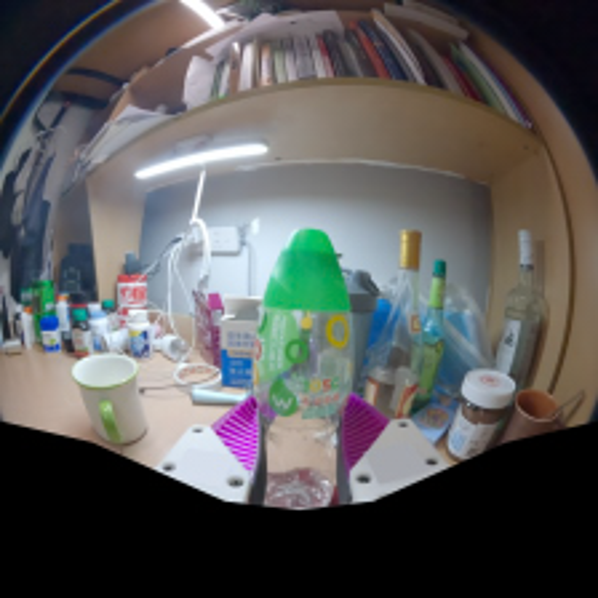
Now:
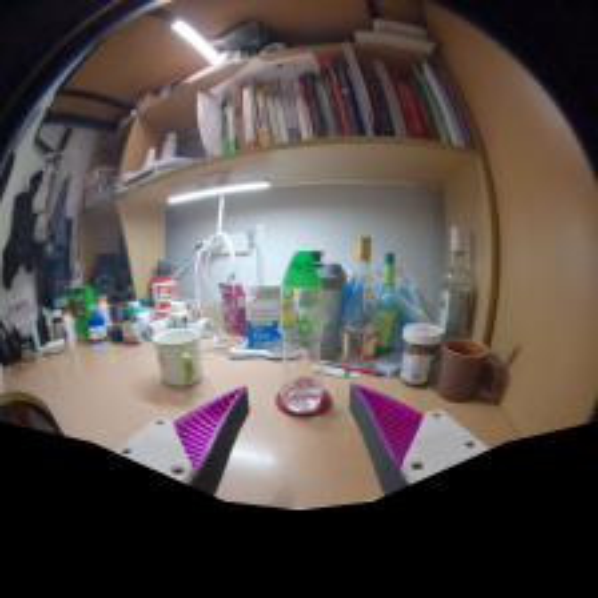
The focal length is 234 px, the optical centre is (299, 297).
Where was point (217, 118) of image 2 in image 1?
[210, 79]
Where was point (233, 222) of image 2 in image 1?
[222, 213]
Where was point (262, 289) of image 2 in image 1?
[247, 304]
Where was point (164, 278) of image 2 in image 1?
[130, 278]
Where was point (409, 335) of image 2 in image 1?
[472, 390]
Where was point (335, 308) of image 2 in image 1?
[357, 343]
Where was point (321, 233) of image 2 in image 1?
[334, 232]
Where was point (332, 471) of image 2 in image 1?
out of view
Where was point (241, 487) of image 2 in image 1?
out of view
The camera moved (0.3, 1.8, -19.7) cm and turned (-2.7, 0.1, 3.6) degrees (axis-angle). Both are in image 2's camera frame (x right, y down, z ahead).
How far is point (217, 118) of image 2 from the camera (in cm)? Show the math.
Same point in image 1: (210, 79)
Lens distortion: too large to triangulate
Estimated depth ≈ 46.5 cm
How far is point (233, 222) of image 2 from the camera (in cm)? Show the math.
Same point in image 1: (222, 213)
Lens distortion: too large to triangulate
Estimated depth ≈ 82.4 cm
